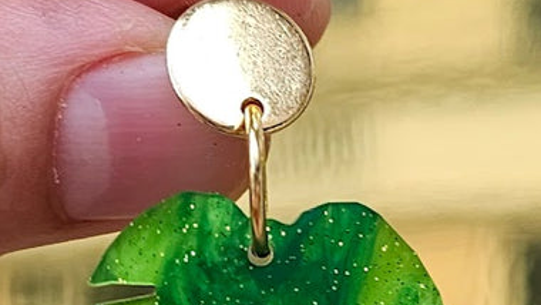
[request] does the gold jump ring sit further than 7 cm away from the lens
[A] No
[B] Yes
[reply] B
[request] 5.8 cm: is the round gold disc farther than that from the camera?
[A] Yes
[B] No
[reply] A
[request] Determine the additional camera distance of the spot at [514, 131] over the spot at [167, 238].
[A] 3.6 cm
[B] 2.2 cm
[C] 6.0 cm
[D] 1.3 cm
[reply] C
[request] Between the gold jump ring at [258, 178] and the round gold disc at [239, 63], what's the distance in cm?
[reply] 0.8 cm.
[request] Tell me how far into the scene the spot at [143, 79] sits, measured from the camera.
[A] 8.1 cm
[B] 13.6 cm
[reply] B
